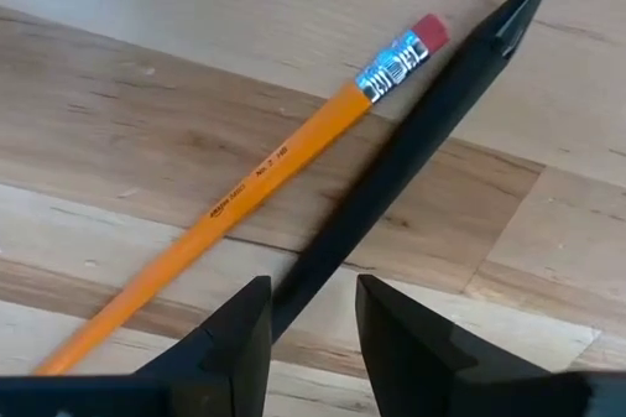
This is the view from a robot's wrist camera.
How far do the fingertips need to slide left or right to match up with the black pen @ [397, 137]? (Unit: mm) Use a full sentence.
The lateral move that lines the hand up with the black pen @ [397, 137] is 17 millimetres to the right.
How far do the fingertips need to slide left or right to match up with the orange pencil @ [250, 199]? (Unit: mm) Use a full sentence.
The lateral move that lines the hand up with the orange pencil @ [250, 199] is 18 millimetres to the left.
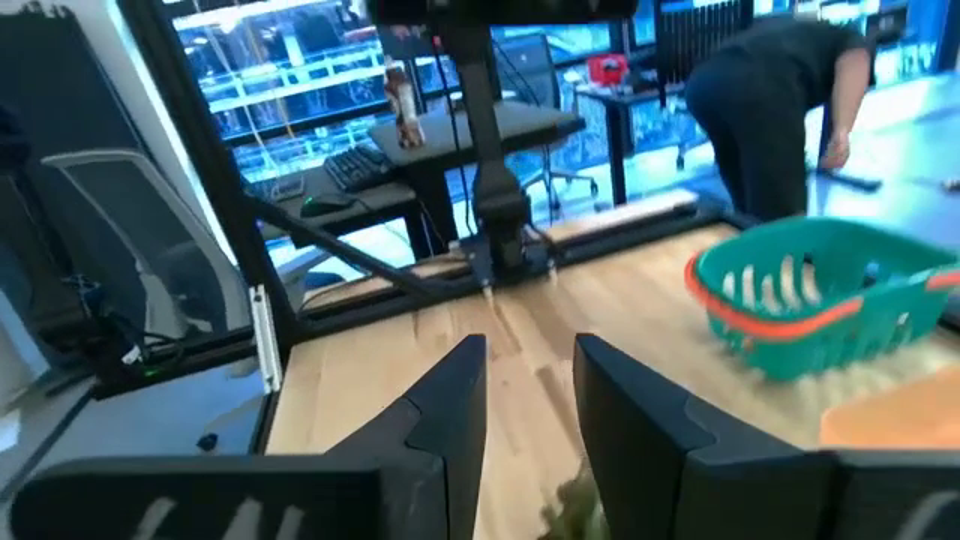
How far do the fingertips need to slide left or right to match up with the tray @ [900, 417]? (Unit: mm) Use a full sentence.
The lateral move that lines the hand up with the tray @ [900, 417] is 320 millimetres to the right.
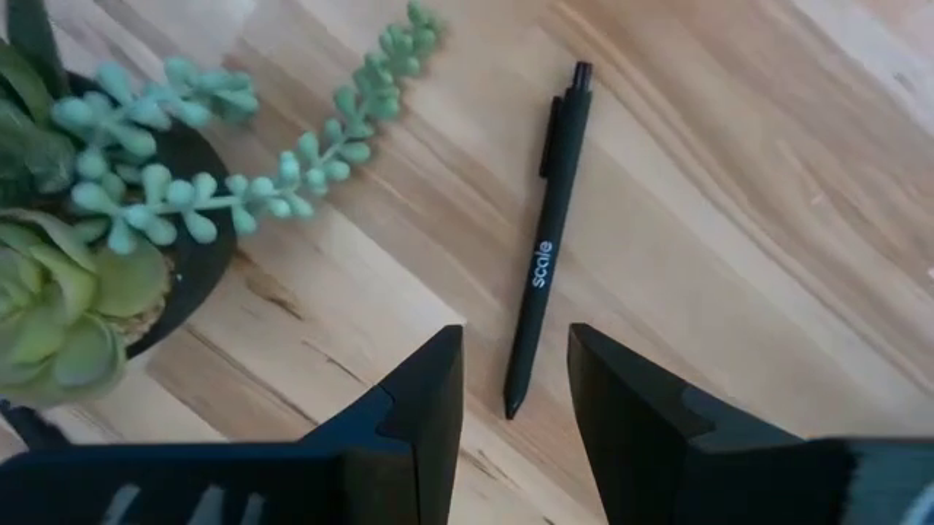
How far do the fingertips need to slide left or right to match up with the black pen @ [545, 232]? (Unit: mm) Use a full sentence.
The lateral move that lines the hand up with the black pen @ [545, 232] is 16 millimetres to the right.
